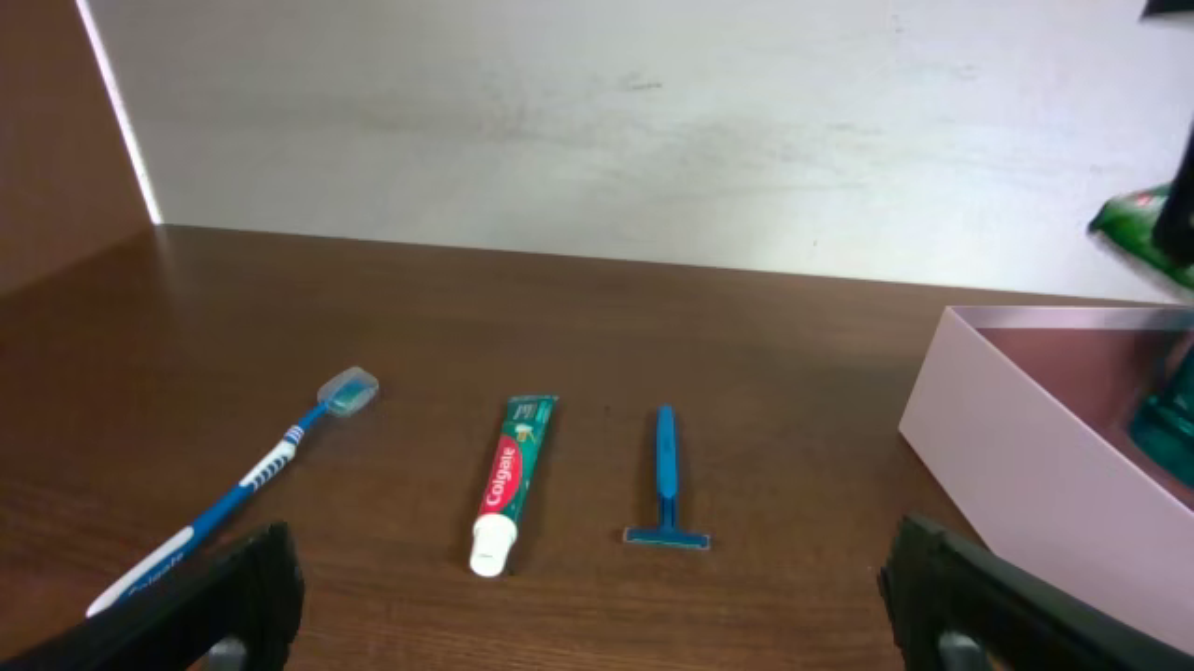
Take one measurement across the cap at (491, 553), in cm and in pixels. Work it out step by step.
Physical size ≈ 2.8 cm
Edges: (489, 577), (497, 514)
Apparent size = √((497 − 489)² + (577 − 514)²) = 64 px
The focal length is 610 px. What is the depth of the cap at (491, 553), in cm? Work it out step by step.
Distance from the camera = focal length × physical size / apparent size = 610 × 2.8 / 64 = 26.7 cm
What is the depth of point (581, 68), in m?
0.54
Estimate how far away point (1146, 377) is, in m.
0.39
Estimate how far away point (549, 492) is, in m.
0.34
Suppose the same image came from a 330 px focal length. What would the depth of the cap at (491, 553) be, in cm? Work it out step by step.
Distance from the camera = focal length × physical size / apparent size = 330 × 2.8 / 64 = 14.4 cm
